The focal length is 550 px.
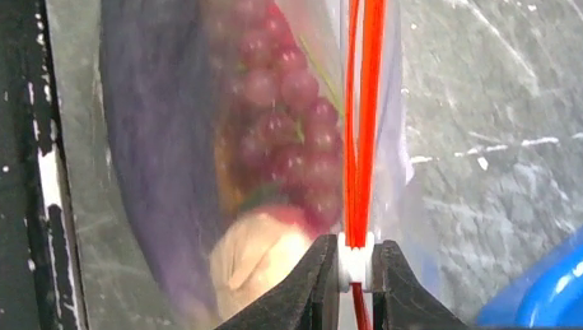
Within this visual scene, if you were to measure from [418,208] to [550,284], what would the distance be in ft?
0.445

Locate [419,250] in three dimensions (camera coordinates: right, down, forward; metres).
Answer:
(0.083, 0.055, 0.347)

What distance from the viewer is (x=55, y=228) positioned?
12.80 inches

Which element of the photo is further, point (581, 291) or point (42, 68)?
point (42, 68)

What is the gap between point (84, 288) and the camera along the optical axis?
1.056ft

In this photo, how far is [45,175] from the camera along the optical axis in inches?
12.99

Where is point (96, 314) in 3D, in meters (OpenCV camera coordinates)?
(-0.105, 0.082, 0.320)

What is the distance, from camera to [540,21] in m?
0.391

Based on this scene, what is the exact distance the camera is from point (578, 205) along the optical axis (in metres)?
0.367

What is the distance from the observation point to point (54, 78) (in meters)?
0.342

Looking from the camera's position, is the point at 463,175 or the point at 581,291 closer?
the point at 581,291

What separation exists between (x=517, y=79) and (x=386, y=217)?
14.3 centimetres

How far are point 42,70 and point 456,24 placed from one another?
26.4 centimetres

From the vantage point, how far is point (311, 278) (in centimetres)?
10.8

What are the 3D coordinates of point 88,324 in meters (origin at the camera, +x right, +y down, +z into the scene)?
(-0.108, 0.087, 0.319)

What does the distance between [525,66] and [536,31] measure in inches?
1.22

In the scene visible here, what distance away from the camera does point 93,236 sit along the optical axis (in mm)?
328

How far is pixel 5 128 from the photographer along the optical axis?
33.2cm

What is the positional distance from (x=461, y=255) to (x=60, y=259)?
0.238 meters

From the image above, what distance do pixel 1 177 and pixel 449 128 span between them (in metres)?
0.268
